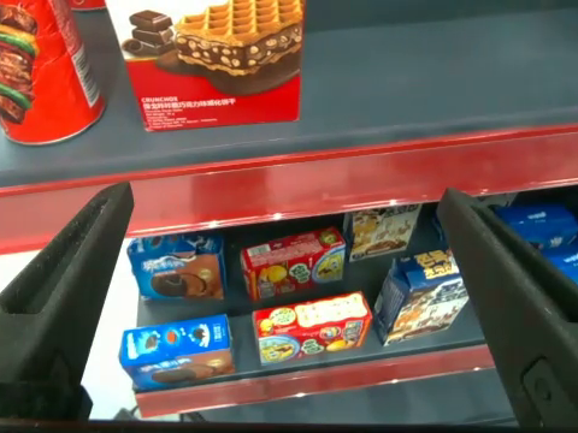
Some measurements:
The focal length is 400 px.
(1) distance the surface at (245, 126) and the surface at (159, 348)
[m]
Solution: About 0.336m
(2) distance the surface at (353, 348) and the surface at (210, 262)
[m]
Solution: About 0.234m
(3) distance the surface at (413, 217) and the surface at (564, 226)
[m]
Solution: About 0.193m
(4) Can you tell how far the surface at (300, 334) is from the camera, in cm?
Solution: About 49.8cm
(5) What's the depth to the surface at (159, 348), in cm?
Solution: About 46.2cm
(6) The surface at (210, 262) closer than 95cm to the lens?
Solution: Yep
